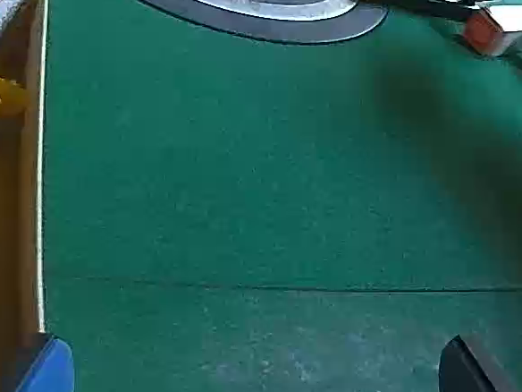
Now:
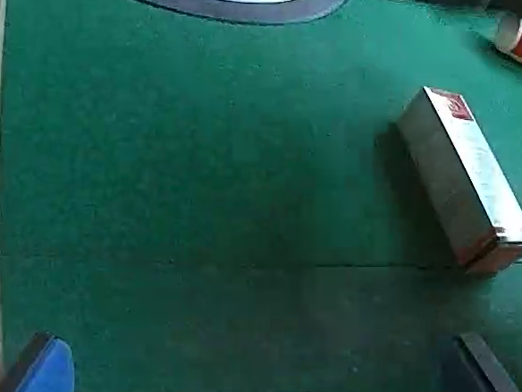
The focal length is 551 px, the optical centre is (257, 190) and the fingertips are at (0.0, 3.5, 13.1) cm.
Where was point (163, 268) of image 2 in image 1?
[200, 290]
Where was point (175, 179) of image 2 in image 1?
[216, 201]
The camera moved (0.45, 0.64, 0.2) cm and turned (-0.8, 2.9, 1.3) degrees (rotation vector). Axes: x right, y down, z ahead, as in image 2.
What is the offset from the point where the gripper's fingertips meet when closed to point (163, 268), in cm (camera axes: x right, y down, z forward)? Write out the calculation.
Match in image 1: (200, 290)
Lens distortion: too large to triangulate
Depth by eye ≈ 18.8 cm
Right of the camera = (x - centre x) × depth / focal length = (163 - 257) × 18.8 / 551 = -3.2 cm
Down from the camera = (y - centre y) × depth / focal length = (268 - 190) × 18.8 / 551 = 2.7 cm
Offset = (right, down, depth) - fingertips = (-3.2, 2.7, 18.8) - (0.0, 3.5, 13.1) = (-3.2, -0.8, 5.7) cm
Would the fingertips close on that exact spot? no
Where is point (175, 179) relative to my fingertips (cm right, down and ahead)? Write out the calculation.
Match in image 1: (216, 201)
Lens distortion: small
With the camera's turn undone = (216, 201) rotated by (0.8, -2.9, -1.3) degrees = (188, 195)
Parallax in y = 195 - 179 = 16 px
Pixels from centre = 195 - 190 = 5 px
Depth = (focal length × move down - pixels from centre × move ahead) / parallax = (551 × 0.64 - 5 × 0.2) / 16 = (352.64 - 1) / 16 = 351.64 / 16 = 22.0 cm
Right of the camera = (x - centre x) × depth / focal length = (175 - 257) × 22.0 / 551 = -3.3 cm
Down from the camera = (y - centre y) × depth / focal length = (179 - 190) × 22.0 / 551 = -0.4 cm
Offset = (right, down, depth) - fingertips = (-3.3, -0.4, 22.0) - (0.0, 3.5, 13.1) = (-3.3, -3.9, 8.9) cm
Would the fingertips close on that exact spot? no
